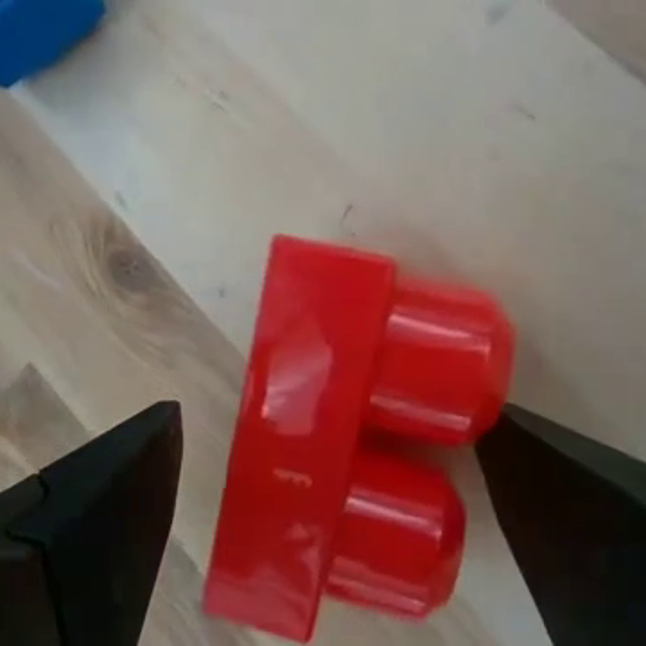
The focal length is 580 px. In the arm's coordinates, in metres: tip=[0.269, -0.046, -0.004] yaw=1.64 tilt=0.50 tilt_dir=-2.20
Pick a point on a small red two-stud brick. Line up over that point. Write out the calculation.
Small red two-stud brick: at (349, 456)
Going straight down, the gripper lands at: (341, 429)
Offset right in the picture ~ 0.008 m
Offset up in the picture ~ 0.000 m
Picture right, in the arm's axes = (cos(yaw), sin(yaw)) = (cos(1.64), sin(1.64)) = (-0.069, 0.998)
Picture up, in the arm's axes = (-sin(yaw), cos(yaw)) = (-0.998, -0.069)
Move = offset right * picture right + offset up * picture up = 0.008 * (-0.069, 0.998) + 0.000 * (-0.998, -0.069) = (-0.001, 0.008) m
Target = tip + move = (0.269, -0.046) + (-0.001, 0.008) = (0.268, -0.038) m
Distance to move = sqrt((-0.001)**2 + 0.008**2) = 0.008 m
Already lined up (within 0.02 m)? 0.008 < 0.02, so yes
